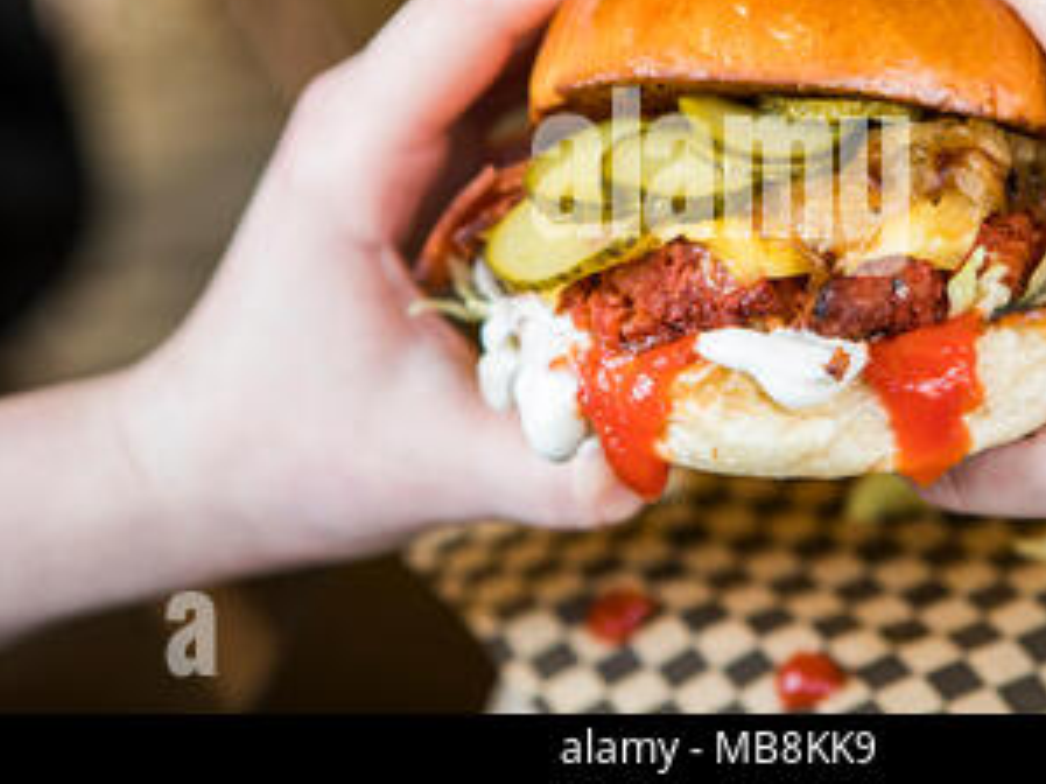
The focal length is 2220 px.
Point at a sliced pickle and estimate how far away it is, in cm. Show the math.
Position in the image: (554, 246)
Edge pixels: (488, 250), (638, 246)
Apparent span = √((638 - 488)² + (250 - 246)²) = 150 px
Actual span ≈ 2.9 cm
Distance = focal length · actual span / apparent span = 2220 · 2.9 / 150 = 42.9 cm
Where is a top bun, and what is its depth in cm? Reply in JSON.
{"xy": [802, 29], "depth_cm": 41.3}
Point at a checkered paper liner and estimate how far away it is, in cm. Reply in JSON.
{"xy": [872, 617], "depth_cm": 48.8}
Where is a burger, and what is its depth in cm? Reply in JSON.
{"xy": [781, 218], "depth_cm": 42.3}
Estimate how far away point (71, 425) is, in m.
0.486
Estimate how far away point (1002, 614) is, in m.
0.481
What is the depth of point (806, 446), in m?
0.422
